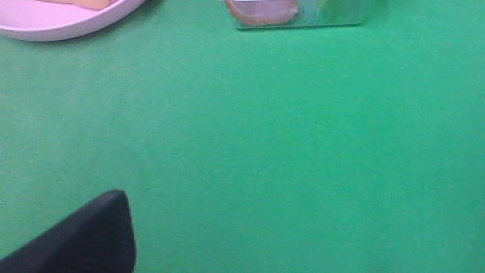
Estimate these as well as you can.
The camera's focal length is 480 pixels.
Which half of the picture would contain the part of the plate located at <26, 19>, left or right, after a flip that keeps the left and right edges where they are?
left
Suppose a half-photo thumbnail must include the part of the plate located at <26, 19>. Which half, left or right, should it show?
left
